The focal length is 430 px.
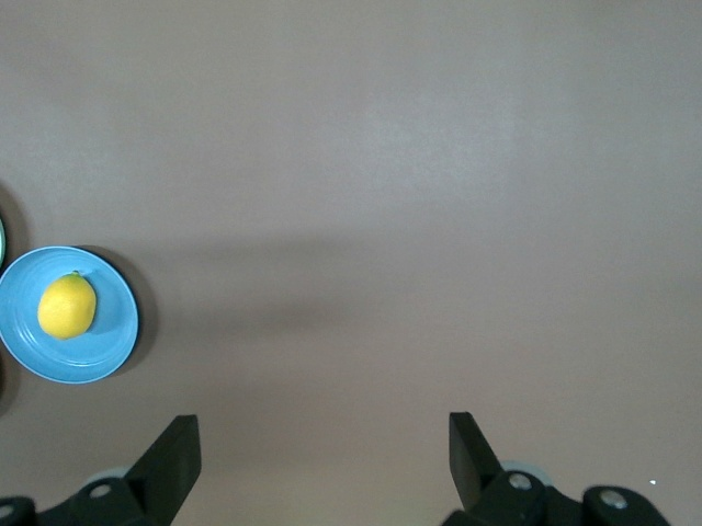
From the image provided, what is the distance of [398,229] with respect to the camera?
57.9 centimetres

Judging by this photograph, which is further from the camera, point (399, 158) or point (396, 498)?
point (396, 498)

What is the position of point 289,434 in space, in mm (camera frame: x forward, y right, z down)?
(633, -97, 254)

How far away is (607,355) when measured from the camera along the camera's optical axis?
605mm

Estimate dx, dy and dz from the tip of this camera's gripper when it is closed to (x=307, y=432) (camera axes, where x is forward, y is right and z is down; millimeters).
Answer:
(469, -58, 191)

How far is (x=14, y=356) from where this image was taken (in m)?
0.590

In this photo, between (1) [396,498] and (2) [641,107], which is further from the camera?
(1) [396,498]

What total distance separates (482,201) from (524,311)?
169 millimetres

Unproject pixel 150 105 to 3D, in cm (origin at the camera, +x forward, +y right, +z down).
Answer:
(55.6, -26.7, -21.0)

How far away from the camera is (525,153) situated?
0.559 meters

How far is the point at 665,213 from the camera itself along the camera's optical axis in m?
0.570

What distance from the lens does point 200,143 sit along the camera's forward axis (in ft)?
1.847

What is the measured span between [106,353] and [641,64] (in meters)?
0.818

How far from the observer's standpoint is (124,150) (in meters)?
0.566

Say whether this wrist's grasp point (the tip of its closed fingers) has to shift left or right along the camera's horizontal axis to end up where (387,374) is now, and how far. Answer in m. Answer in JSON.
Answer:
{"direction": "right", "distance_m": 0.060}

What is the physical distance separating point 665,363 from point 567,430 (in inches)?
6.64

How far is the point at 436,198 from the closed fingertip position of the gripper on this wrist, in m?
0.451

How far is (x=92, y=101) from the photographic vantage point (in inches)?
21.86

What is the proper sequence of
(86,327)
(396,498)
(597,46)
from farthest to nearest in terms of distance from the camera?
(396,498) > (86,327) > (597,46)

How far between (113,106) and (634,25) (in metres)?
0.678

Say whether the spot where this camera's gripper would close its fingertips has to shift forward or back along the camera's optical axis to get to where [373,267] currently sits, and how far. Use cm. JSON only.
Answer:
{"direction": "forward", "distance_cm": 42.5}

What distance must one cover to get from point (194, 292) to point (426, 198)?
0.347m

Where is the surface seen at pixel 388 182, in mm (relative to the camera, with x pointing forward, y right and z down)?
(569, 47, -110)

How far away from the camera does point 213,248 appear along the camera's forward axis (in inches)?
23.11

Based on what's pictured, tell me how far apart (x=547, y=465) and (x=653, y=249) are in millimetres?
350

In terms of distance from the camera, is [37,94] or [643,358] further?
[643,358]

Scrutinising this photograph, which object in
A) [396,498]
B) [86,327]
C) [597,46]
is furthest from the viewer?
[396,498]
